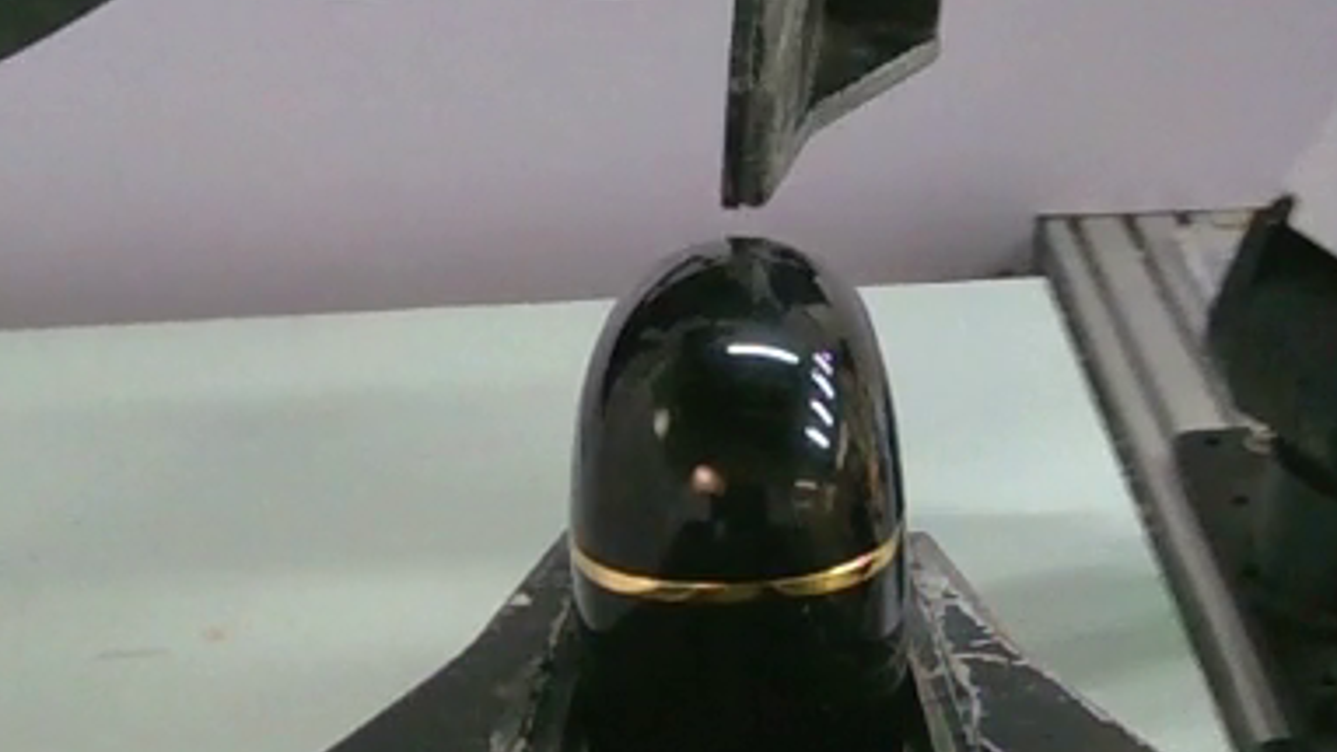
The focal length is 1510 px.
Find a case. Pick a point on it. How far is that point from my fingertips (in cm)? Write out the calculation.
Where the fingertips would meet: at (761, 565), depth ≈ 14.9 cm
Case: at (740, 547), depth ≈ 9.7 cm
Forward = object depth - fingertip depth = 9.7 - 14.9 = -5.2 cm
Right of the fingertips ≈ -0.1 cm
Down from the fingertips ≈ -0.8 cm
Distance = √(forward² + right² + down²) = √((-5.2)² + (-0.1)² + (-0.8)²) = 5.3 cm
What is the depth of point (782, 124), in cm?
15.2
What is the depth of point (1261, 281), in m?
0.482
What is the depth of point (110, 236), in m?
0.788
